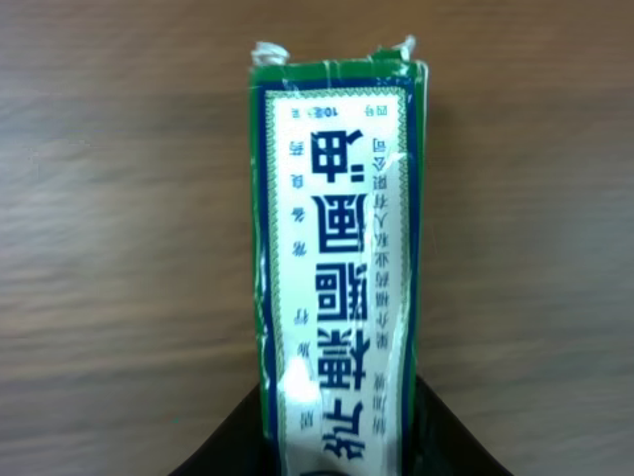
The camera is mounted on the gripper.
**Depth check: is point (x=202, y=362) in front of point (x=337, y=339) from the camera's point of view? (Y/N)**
N

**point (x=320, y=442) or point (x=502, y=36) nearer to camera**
point (x=320, y=442)

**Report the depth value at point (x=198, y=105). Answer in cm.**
10.0 cm

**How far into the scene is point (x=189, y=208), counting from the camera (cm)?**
10.1 cm

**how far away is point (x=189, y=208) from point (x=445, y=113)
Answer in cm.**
6.5 cm

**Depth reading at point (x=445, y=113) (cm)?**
10.3 cm

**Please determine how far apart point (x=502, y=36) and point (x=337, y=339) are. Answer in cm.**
8.6 cm

